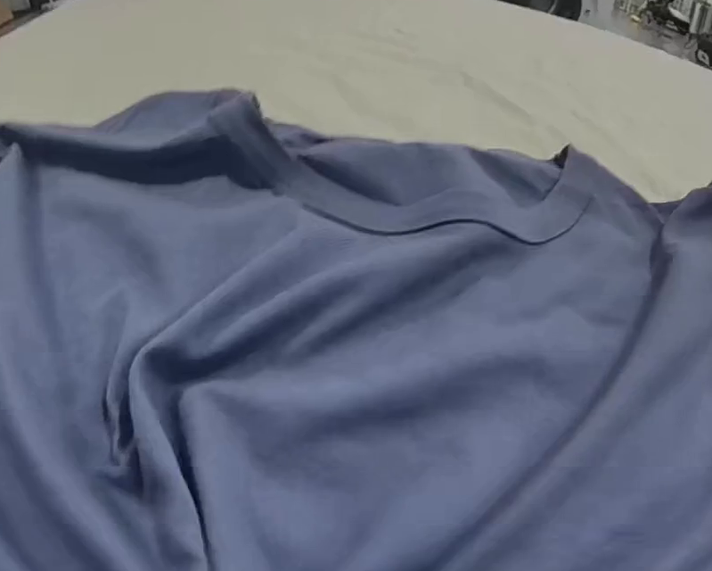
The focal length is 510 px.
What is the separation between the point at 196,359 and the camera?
188mm

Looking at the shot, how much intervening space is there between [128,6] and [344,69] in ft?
1.553

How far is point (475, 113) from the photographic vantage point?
1.159 ft

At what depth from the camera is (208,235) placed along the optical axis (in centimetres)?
23.7

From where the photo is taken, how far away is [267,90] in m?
0.354

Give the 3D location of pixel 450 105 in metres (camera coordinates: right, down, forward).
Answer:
(0.071, -0.132, 0.359)

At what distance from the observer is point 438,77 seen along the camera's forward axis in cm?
41.0

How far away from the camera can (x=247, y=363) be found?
0.641ft

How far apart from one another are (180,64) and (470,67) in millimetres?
257

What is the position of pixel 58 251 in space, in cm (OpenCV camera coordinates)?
(-14.9, -2.4, 23.0)

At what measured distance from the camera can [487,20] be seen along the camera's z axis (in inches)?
26.13

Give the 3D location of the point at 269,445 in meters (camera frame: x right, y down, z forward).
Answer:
(-0.030, 0.057, 0.171)

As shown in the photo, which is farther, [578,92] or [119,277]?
[578,92]

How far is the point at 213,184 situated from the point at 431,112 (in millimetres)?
160

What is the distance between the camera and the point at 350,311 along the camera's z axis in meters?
0.212

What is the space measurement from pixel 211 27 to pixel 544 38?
426 mm

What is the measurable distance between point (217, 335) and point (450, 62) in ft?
1.225

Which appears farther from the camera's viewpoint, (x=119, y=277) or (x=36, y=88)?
(x=36, y=88)

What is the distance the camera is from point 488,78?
0.432 meters

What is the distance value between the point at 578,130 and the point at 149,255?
32.2 cm
